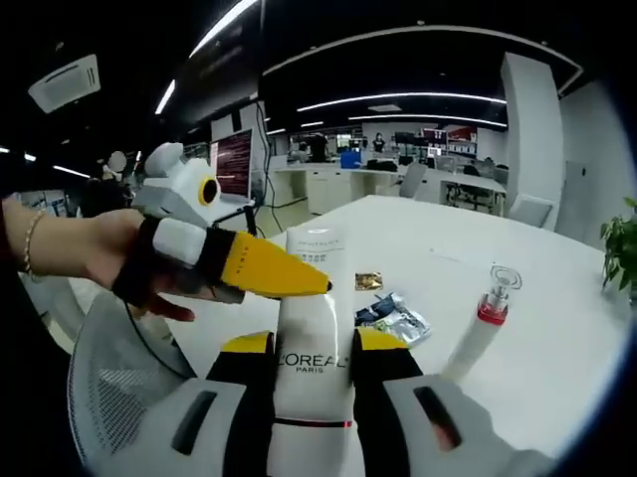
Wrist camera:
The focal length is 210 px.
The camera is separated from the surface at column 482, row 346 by 6.2 in.
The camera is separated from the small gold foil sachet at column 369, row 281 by 17.6 in.
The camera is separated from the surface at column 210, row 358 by 10.7 in.
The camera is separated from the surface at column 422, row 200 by 82.3 in.
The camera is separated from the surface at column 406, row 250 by 22.1 in.
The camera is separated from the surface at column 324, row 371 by 3.5 in.
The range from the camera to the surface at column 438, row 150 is 167.4 in.
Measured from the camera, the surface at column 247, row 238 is 4.2 in away.
